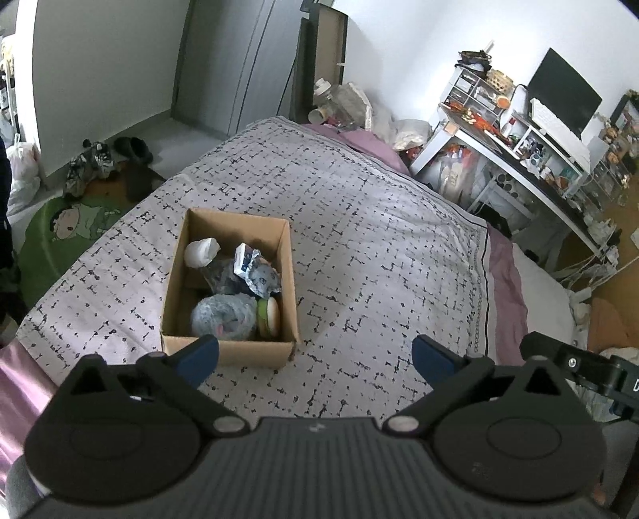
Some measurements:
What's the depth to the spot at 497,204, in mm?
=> 1241 mm
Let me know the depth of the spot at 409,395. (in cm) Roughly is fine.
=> 40 cm
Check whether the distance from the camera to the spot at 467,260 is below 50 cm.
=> no
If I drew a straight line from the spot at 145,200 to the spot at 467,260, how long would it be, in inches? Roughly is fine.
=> 29 in
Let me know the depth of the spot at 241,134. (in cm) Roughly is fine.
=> 72 cm
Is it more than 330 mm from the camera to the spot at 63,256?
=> yes
